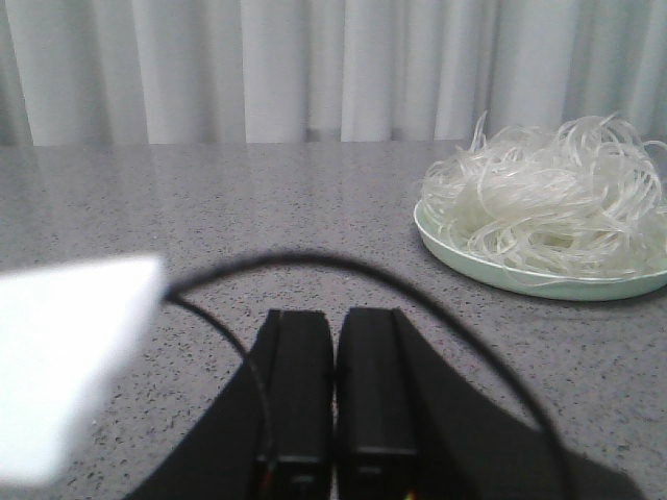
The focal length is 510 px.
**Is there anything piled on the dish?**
Yes, a heap of thin, translucent strands is piled on it.

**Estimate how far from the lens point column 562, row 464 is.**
about 6.3 cm

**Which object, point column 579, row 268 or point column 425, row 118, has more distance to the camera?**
point column 425, row 118

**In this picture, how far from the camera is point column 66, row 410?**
about 20.9 cm

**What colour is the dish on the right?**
Pale green.

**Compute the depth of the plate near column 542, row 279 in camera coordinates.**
about 29.6 cm

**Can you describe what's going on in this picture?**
A speckled grey surface holds a shallow pale dish piled with thin, translucent strands that look like noodles. Dark gripper fingers and a blurry black cable are in the foreground, with a blurred white shape at the left. Behind the surface is a pale backdrop with vertical folds or ridges.

